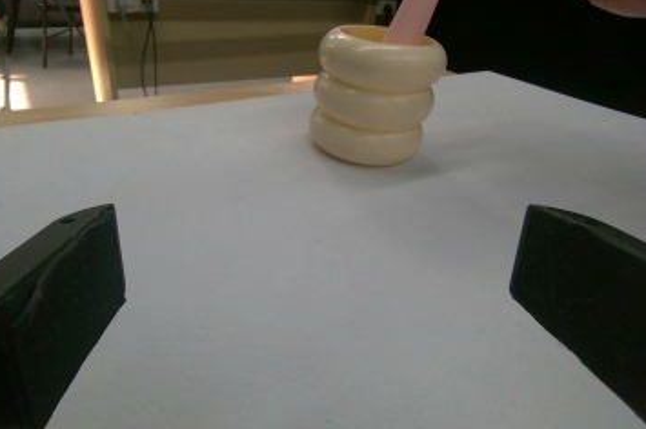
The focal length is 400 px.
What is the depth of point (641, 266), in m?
0.069
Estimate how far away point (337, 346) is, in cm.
18.7
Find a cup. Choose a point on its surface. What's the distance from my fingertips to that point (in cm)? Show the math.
Where the fingertips would meet: pixel (310, 218), depth ≈ 11.2 cm
Cup: pixel (375, 99), depth ≈ 30.6 cm
Forward = object depth − fingertip depth = 30.6 − 11.2 = 19.4 cm
Right of the fingertips ≈ 6.8 cm
Down from the fingertips ≈ -8.9 cm
Straight-line distance = √(forward² + right² + down²) = √(19.4² + 6.8² + (-8.9)²) = 22.4 cm
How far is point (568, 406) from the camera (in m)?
0.170
